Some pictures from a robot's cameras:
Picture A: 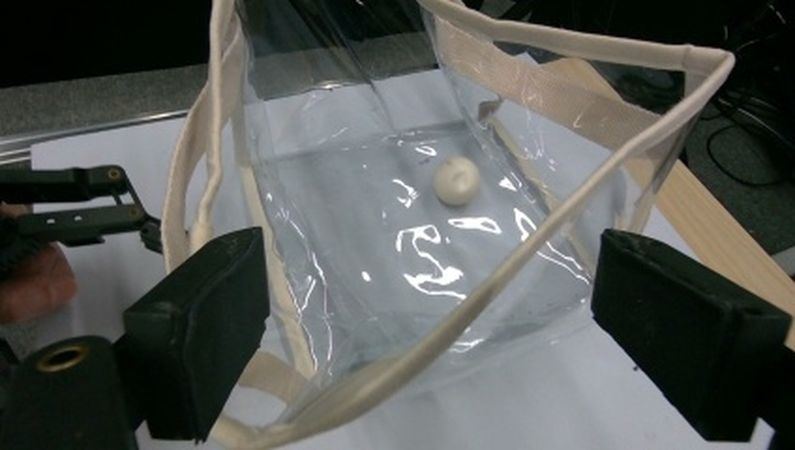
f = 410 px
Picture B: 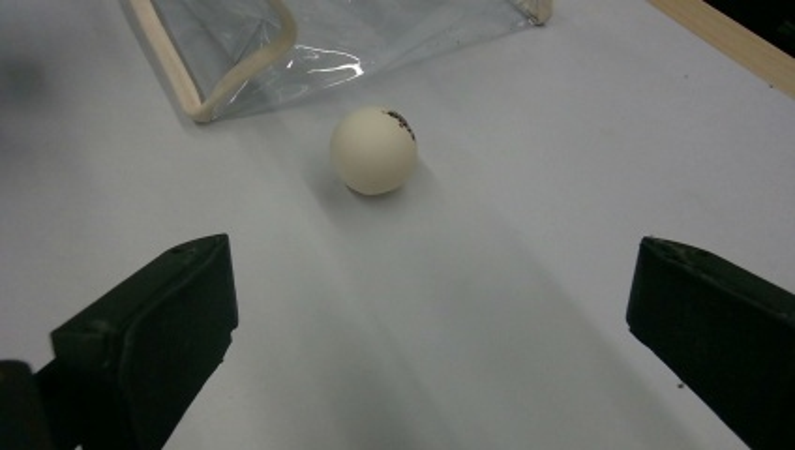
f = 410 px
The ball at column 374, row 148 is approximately 38 millimetres in width.
